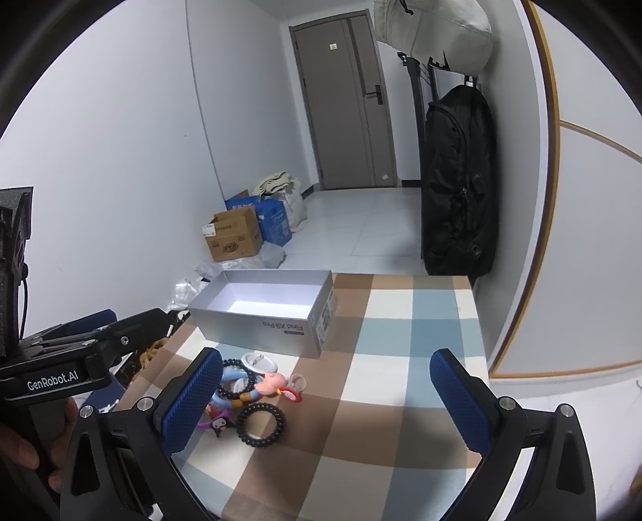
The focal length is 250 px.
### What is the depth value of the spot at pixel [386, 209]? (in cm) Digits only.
185.5

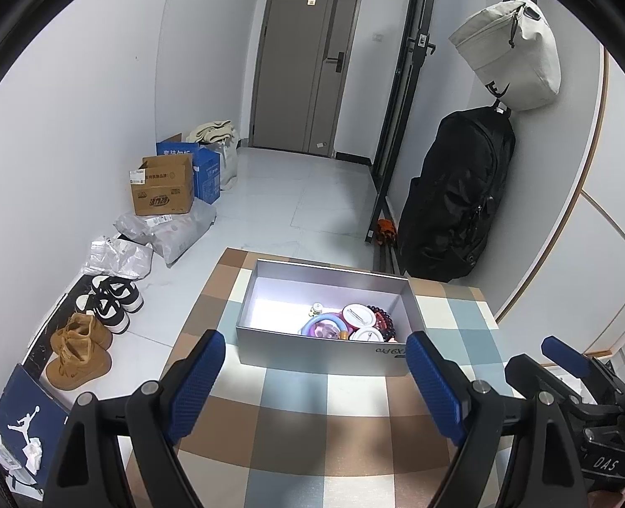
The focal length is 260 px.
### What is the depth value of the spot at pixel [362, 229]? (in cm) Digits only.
136.9

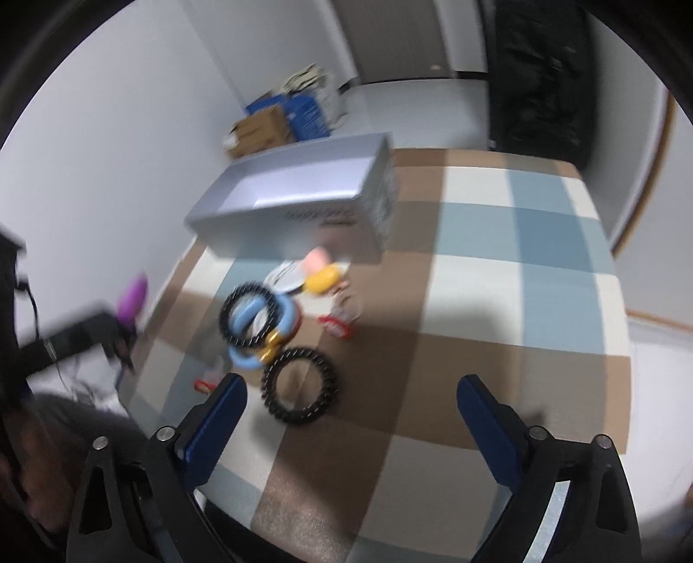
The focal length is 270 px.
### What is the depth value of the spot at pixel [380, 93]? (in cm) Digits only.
159.7

